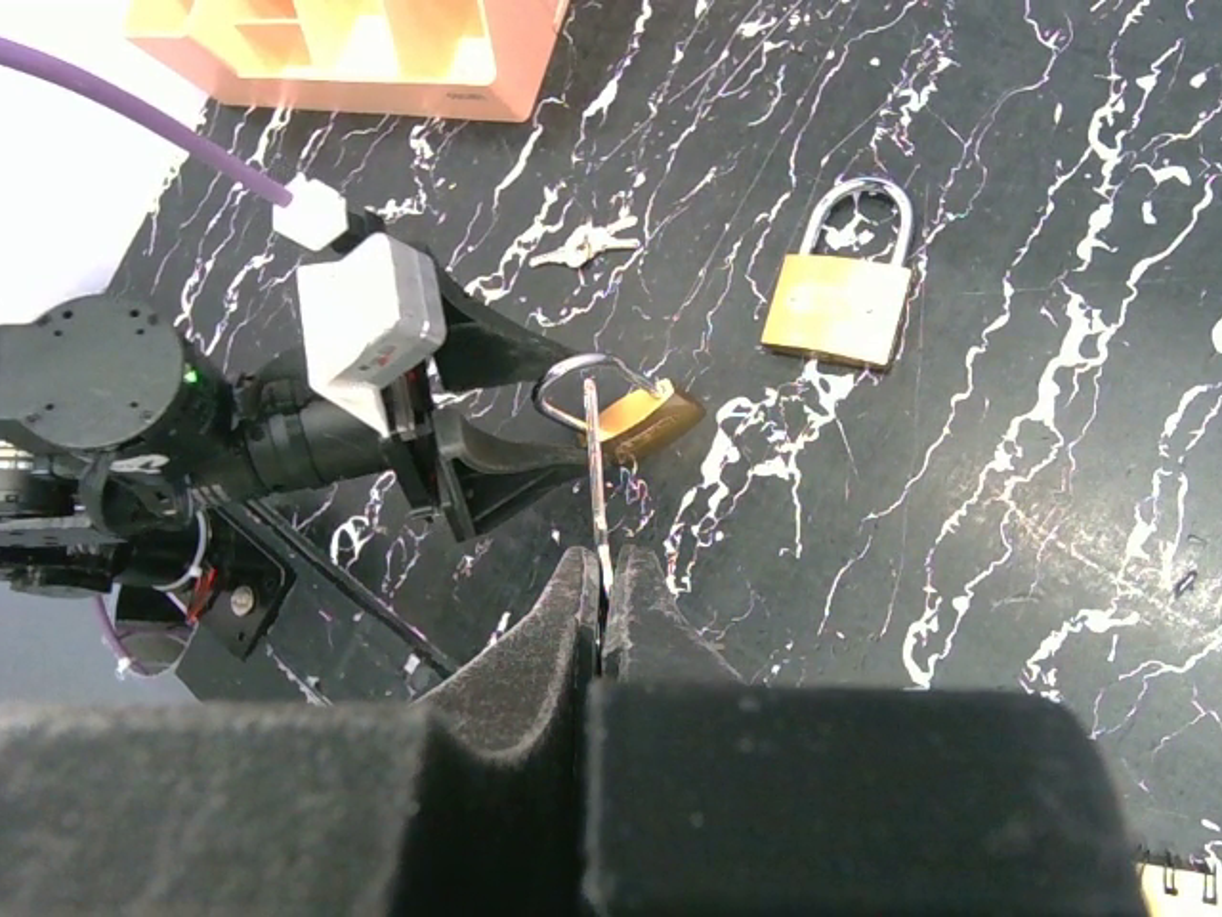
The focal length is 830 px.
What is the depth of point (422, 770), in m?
0.036
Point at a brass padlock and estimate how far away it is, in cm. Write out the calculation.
Position in the image: (835, 314)
Opposite edges: (792, 254), (908, 283)
Apparent size = √((908 - 792)² + (283 - 254)²) = 120 px
Physical size ≈ 6.2 cm
Distance from the camera = focal length · physical size / apparent size = 830 · 6.2 / 120 = 42.9 cm
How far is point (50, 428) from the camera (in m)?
0.276
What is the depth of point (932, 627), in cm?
38.3
